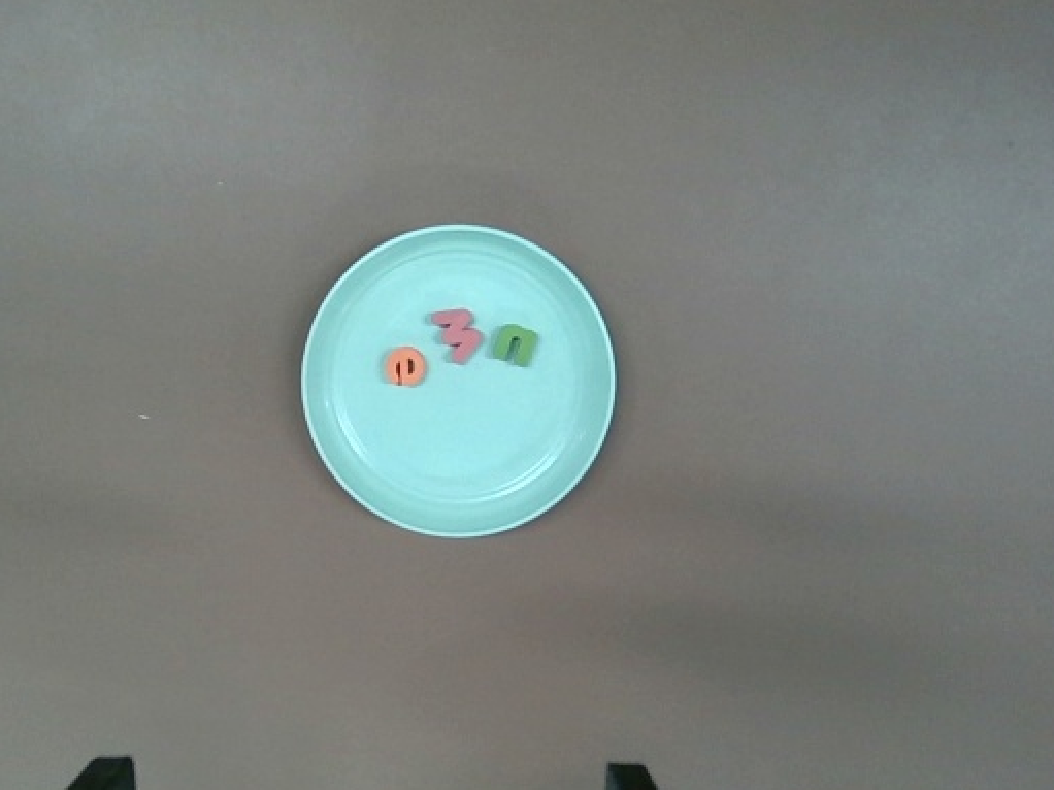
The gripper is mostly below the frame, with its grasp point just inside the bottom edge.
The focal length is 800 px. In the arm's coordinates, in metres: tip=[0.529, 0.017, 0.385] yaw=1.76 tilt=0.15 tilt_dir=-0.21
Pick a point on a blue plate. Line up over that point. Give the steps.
Blue plate: at (463, 454)
Spot straight below the gripper: (442, 433)
Gap right in the picture ≈ 0.013 m
Gap up in the picture ≈ -0.015 m
Picture right, in the arm's axes = (cos(yaw), sin(yaw)) = (cos(1.76), sin(1.76)) = (-0.188, 0.982)
Picture up, in the arm's axes = (-sin(yaw), cos(yaw)) = (-0.982, -0.188)
Move = gap right · picture right + gap up · picture up = 0.013 · (-0.188, 0.982) + (-0.015) · (-0.982, -0.188) = (0.012, 0.016) m
Target = tip + move = (0.529, 0.017) + (0.012, 0.016) = (0.541, 0.033) m
Distance to move = √(0.012² + 0.016²) = 0.02000 m
Lined up already (within 0.02 m)? 0.02000 ≥ 0.02, so no
